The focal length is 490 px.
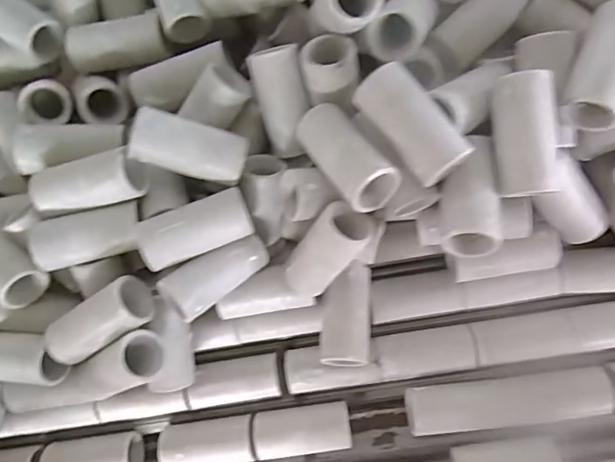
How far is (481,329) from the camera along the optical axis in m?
0.431

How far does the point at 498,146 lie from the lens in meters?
0.349

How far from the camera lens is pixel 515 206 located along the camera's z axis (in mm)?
369

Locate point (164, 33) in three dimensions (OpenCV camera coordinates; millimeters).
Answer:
(-123, -170, 423)

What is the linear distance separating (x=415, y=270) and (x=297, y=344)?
12.9 cm

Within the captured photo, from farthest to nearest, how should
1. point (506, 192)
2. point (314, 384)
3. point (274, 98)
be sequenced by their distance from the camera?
1. point (314, 384)
2. point (274, 98)
3. point (506, 192)

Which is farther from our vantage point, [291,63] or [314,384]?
[314,384]

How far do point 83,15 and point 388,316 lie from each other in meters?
0.387

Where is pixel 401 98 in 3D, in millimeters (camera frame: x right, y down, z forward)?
(63, -89, 329)

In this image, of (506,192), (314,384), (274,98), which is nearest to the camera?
(506,192)

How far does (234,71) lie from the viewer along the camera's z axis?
1.361ft

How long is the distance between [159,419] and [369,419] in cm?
19.8

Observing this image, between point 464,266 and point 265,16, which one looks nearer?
point 464,266

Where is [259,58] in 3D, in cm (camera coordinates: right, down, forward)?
(-3.7, -13.3, 37.9)

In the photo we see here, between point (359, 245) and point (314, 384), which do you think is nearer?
point (359, 245)

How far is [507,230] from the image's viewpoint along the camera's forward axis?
37.4cm

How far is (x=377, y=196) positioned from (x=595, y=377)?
24.7 cm

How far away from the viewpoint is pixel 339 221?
1.172 feet

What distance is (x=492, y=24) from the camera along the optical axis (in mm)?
390

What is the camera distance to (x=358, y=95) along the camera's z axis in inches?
13.68

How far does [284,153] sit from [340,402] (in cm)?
22.9

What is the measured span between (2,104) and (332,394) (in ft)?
1.336

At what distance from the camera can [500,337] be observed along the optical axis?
0.427 m
